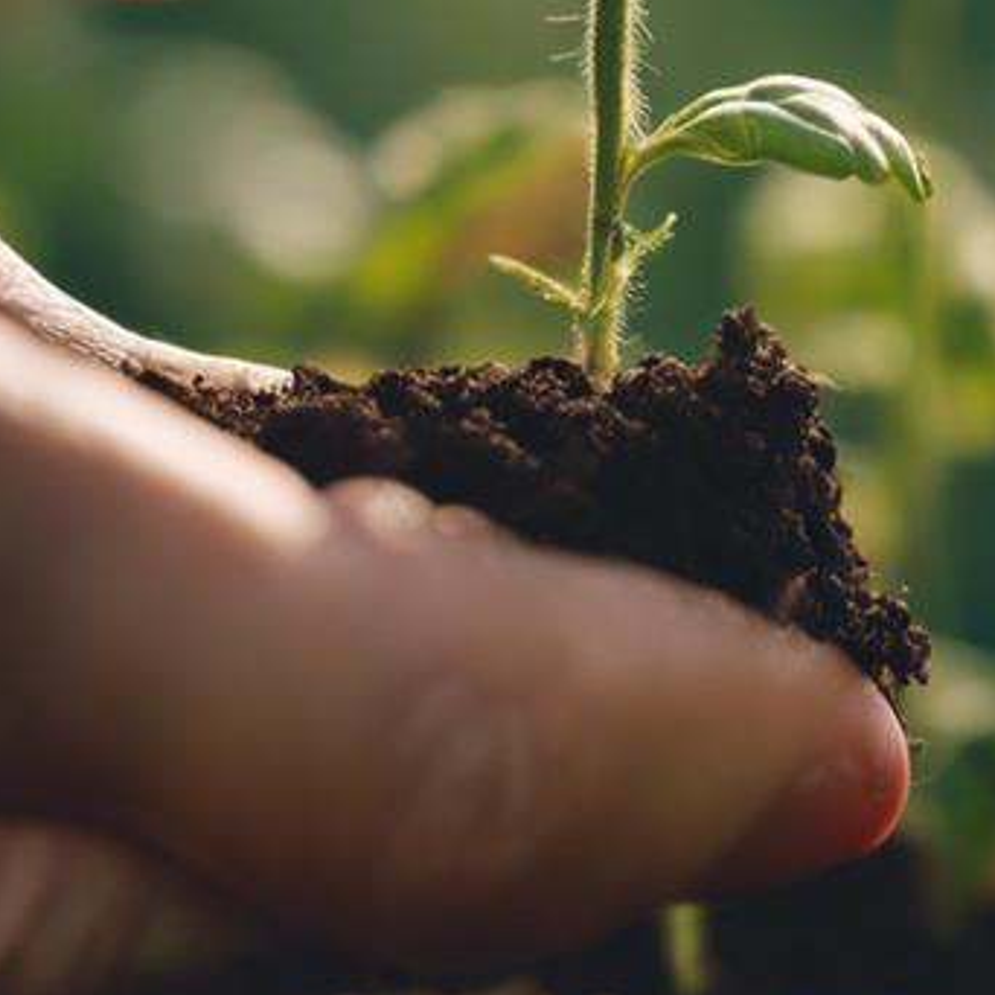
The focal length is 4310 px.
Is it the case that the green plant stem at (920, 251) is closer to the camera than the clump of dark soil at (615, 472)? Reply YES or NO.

NO

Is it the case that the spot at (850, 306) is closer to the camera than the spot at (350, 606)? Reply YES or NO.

NO

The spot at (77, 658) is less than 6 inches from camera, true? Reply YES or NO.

NO

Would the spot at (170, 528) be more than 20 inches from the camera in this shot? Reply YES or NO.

NO

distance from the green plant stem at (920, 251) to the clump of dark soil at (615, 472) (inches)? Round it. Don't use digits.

Five inches

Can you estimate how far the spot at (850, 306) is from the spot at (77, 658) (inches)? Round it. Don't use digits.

Seven inches

